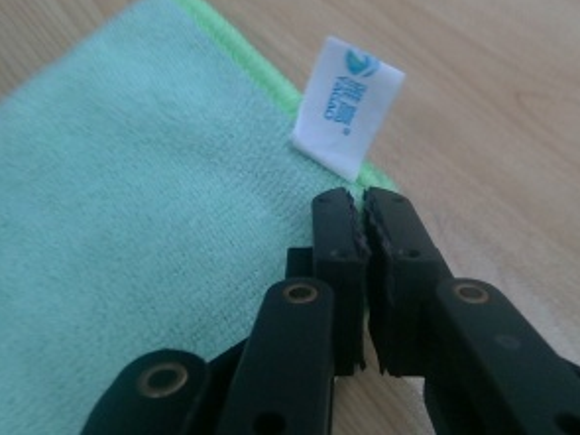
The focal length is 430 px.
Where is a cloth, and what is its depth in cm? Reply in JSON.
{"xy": [81, 219], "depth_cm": 10.4}
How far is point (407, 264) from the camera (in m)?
0.07
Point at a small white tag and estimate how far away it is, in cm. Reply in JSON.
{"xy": [348, 107], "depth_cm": 10.0}
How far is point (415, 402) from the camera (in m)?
0.10
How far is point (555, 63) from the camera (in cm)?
14.0
